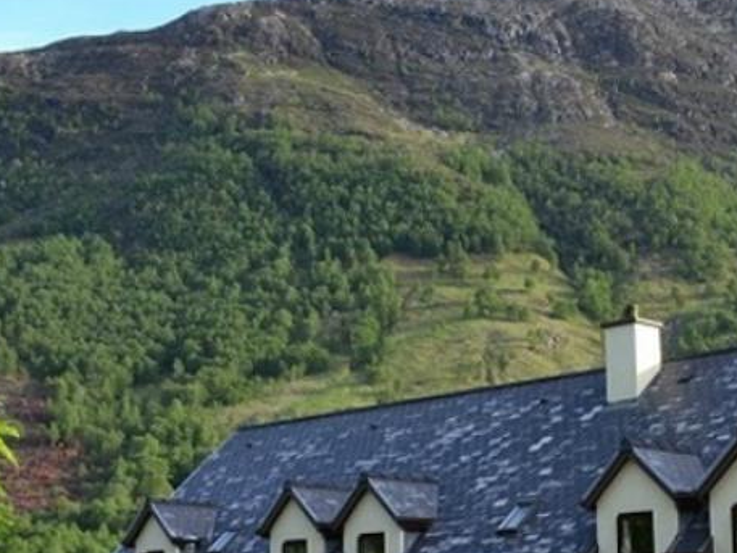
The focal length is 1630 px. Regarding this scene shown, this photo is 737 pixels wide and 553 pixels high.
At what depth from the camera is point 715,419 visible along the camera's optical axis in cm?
3355

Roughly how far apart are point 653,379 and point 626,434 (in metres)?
2.25

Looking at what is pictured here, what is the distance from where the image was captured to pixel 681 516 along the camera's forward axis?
99.8 feet

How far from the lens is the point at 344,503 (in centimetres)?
3853

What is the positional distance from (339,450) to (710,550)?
16.0m

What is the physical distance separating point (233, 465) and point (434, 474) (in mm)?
9997

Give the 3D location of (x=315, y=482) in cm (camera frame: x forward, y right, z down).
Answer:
(4216, -138, 535)

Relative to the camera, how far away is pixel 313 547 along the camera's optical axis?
127 ft

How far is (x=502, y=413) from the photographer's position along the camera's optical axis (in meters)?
39.8

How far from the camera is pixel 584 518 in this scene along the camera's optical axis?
32985mm

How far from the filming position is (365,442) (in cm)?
4323

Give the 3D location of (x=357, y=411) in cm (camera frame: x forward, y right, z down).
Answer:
(4531, -31, 377)

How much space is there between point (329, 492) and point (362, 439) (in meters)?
3.92

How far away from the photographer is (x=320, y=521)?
38.4m

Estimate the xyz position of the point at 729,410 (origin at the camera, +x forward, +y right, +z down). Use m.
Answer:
(33.66, 7.59, 2.80)

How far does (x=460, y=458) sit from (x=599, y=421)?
3.90m

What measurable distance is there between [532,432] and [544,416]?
635 mm

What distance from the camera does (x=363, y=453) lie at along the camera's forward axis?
140 feet
